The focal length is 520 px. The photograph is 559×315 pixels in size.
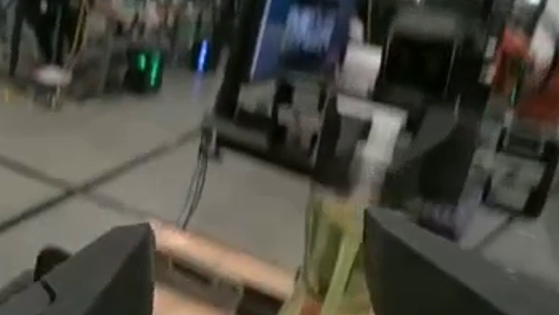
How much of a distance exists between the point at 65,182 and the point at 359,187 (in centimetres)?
297.7

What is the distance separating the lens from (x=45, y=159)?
3.177 metres

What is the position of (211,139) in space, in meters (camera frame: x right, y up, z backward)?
(-0.170, 0.046, -1.273)

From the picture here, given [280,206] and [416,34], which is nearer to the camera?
[416,34]

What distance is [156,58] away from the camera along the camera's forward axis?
526.7 cm

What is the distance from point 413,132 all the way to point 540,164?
74 mm

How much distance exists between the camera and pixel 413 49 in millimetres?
364

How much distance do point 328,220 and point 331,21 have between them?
4.303 feet

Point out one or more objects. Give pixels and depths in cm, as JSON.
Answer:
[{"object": "hanging bottle", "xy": [318, 310], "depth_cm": 29.9}]

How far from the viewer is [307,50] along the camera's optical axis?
142.7 cm

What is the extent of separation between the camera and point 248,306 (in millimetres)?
788

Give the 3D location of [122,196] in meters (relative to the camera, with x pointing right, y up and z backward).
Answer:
(-0.929, -0.233, -3.001)

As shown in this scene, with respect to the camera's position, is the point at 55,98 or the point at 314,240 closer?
the point at 314,240

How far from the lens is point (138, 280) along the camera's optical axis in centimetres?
8.8

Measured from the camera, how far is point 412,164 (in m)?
0.300

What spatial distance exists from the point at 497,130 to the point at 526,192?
0.042 m

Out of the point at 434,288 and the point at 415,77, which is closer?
the point at 434,288

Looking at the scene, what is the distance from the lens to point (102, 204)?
9.328ft
